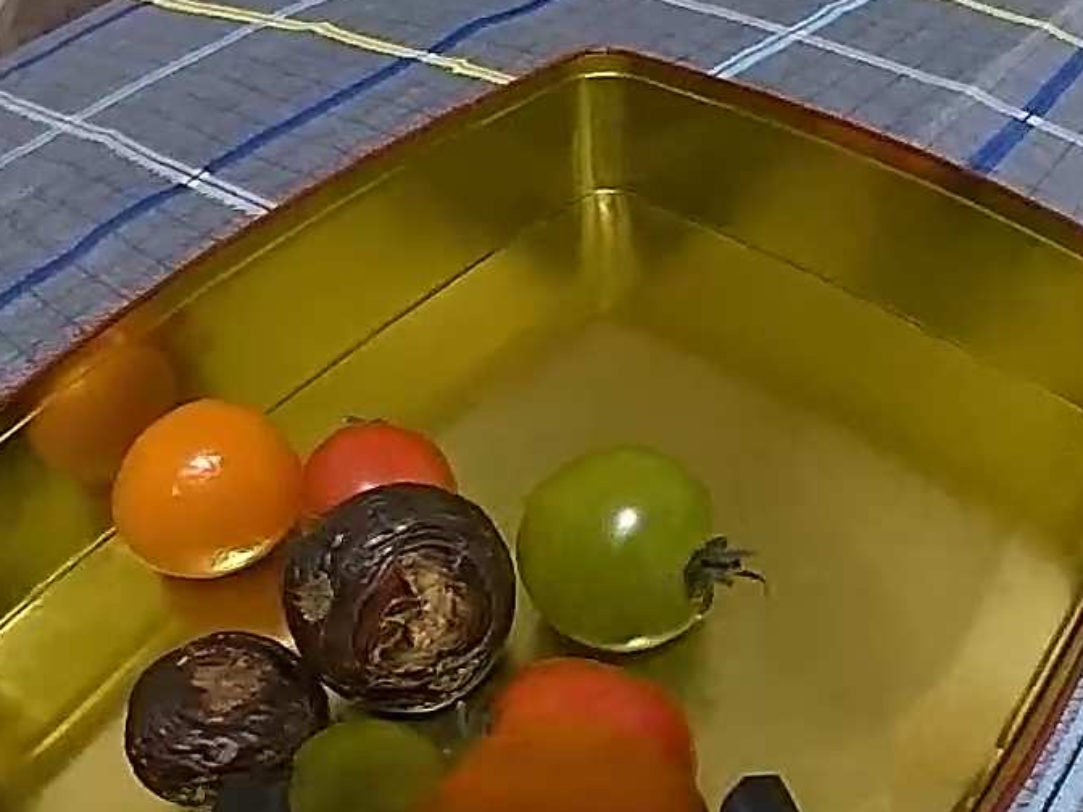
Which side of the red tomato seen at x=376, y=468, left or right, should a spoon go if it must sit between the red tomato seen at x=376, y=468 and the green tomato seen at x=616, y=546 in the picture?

Right

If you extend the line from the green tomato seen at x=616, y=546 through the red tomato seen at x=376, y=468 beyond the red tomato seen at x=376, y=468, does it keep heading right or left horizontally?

Left

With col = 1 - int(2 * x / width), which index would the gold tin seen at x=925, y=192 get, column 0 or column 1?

Column 0

